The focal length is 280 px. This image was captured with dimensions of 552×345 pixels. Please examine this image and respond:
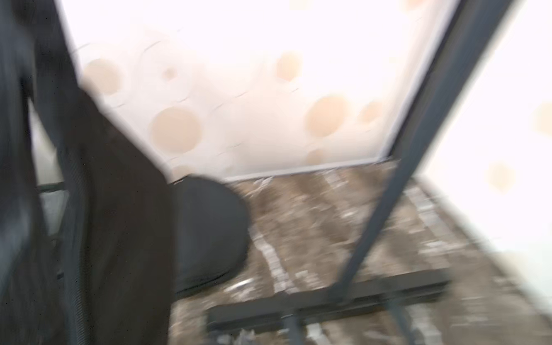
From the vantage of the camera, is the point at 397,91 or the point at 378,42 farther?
the point at 397,91

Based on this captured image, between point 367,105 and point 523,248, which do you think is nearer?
point 523,248

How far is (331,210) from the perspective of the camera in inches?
23.40

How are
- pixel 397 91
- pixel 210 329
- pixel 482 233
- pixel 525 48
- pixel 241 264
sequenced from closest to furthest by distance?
pixel 210 329 → pixel 241 264 → pixel 525 48 → pixel 482 233 → pixel 397 91

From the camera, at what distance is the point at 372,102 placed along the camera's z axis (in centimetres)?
68.7

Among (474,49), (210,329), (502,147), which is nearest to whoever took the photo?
(474,49)

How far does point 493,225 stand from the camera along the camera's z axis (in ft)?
1.950

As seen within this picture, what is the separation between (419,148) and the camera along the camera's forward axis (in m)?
0.254

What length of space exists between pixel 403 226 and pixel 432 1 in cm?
39.8

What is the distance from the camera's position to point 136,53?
44.0 centimetres

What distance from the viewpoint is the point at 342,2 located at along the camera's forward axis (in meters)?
0.522

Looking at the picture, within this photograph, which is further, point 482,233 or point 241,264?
point 482,233

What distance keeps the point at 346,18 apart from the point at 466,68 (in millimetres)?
381

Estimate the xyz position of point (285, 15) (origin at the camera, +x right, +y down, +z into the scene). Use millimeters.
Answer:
(11, -247, 497)

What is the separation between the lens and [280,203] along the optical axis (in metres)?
0.585

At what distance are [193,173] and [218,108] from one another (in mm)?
161

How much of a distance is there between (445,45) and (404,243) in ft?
1.235

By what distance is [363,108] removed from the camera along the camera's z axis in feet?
2.261

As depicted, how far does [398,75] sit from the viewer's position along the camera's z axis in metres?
0.666

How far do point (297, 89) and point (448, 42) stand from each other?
304 millimetres

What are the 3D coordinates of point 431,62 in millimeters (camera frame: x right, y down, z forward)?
(318, -212, 656)

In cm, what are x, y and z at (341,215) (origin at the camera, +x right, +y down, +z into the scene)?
(12.7, 8.3, 58.6)

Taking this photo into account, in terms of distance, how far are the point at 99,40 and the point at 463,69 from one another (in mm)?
463
